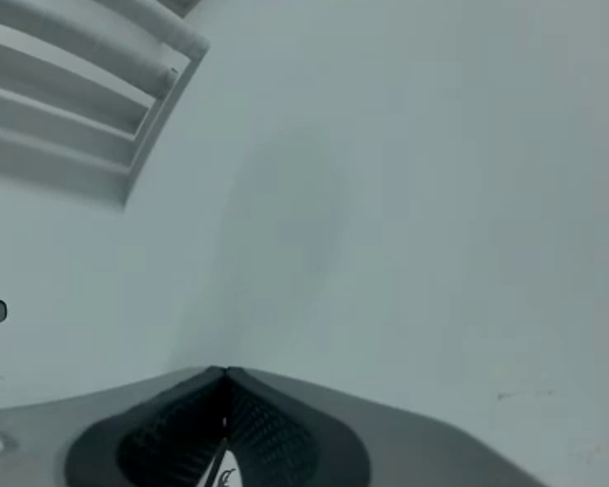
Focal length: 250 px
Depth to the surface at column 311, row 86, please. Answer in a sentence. The surface at column 311, row 86 has a depth from the camera of 44.3 cm.
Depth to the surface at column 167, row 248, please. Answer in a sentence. The surface at column 167, row 248 has a depth from the camera of 59.1 cm.
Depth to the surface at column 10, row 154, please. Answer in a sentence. The surface at column 10, row 154 has a depth from the camera of 43.5 cm.
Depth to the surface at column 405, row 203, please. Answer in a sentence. The surface at column 405, row 203 has a depth from the camera of 33.9 cm.
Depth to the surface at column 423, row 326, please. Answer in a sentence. The surface at column 423, row 326 has a depth from the camera of 30.3 cm.
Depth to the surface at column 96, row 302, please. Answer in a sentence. The surface at column 96, row 302 has a depth from the camera of 66.2 cm.
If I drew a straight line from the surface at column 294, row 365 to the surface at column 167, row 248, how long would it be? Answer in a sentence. A straight line from the surface at column 294, row 365 to the surface at column 167, row 248 would be 45.0 cm long.
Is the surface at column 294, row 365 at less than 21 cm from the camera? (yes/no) No
